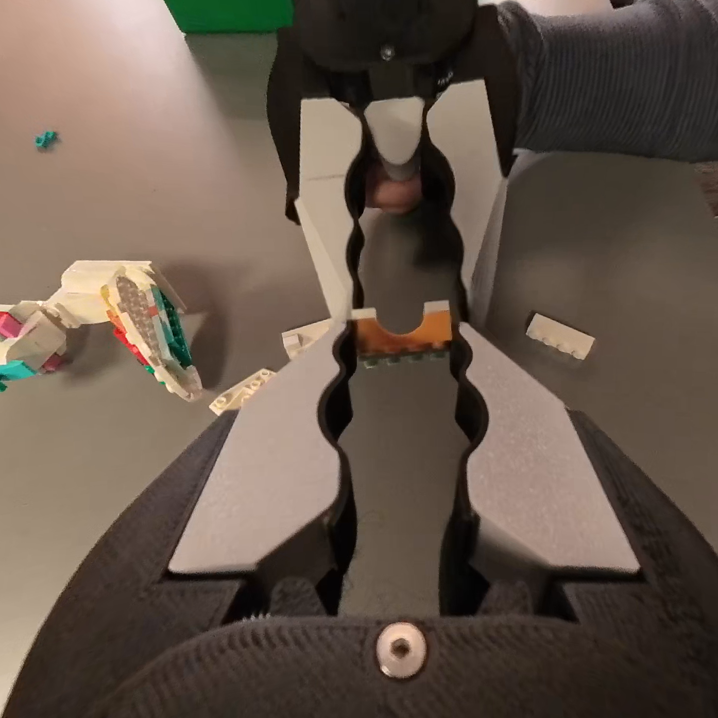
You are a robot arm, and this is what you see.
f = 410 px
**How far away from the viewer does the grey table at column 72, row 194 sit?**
Roughly 31.6 centimeters.

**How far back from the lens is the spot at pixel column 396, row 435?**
Roughly 19.8 centimeters.

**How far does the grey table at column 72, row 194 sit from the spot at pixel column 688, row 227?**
Roughly 40.7 centimeters.

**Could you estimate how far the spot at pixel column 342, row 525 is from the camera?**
Roughly 7.2 centimeters.

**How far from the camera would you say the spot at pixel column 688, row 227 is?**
Roughly 23.4 centimeters.

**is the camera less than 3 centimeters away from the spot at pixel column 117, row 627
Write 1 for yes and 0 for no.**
0

